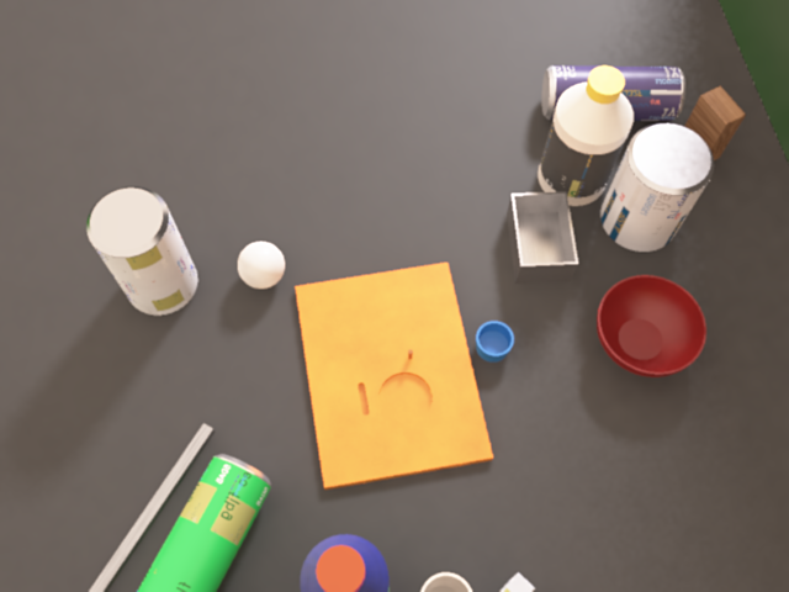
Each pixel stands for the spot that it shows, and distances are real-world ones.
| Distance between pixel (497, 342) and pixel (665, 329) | 15.4 cm |
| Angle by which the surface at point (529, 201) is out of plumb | 1° |
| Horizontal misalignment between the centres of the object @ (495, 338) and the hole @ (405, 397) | 9.4 cm |
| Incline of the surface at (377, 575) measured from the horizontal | 63° |
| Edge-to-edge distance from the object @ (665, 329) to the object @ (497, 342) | 7.3 cm |
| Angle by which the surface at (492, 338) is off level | 1° |
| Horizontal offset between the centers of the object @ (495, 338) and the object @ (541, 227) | 11.4 cm |
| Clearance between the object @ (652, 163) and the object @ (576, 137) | 0.7 cm |
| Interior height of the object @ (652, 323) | 3.6 cm |
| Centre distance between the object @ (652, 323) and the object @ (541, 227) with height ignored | 12.9 cm |
